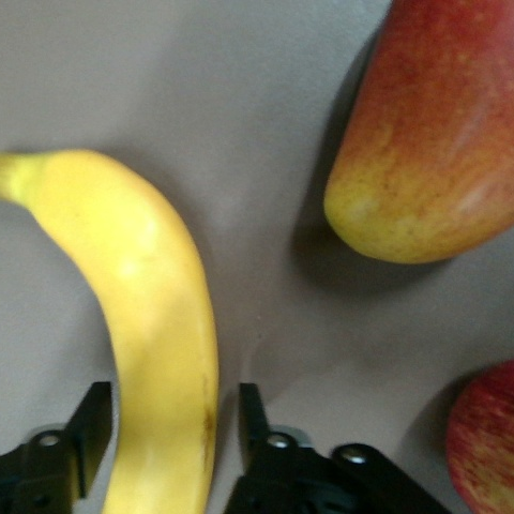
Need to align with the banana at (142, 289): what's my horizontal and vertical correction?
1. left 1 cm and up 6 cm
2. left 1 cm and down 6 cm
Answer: 1. left 1 cm and up 6 cm
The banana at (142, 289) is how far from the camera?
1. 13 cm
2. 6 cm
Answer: 1. 13 cm
